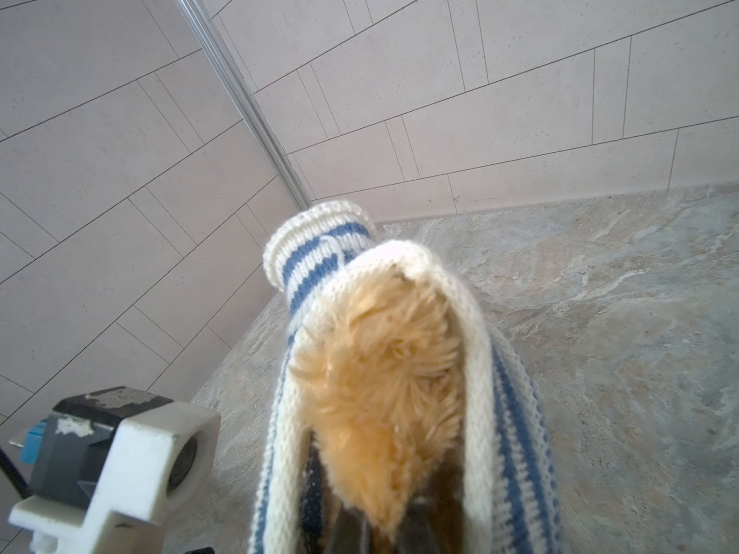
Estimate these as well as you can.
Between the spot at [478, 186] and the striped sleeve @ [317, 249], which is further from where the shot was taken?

the spot at [478, 186]

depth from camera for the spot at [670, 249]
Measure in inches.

15.1 in

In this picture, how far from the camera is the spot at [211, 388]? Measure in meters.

0.575 m

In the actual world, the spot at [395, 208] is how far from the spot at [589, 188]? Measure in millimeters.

380 mm

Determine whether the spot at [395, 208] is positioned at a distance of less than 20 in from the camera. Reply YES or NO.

NO

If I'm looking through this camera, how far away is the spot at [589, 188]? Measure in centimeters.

52.6 cm

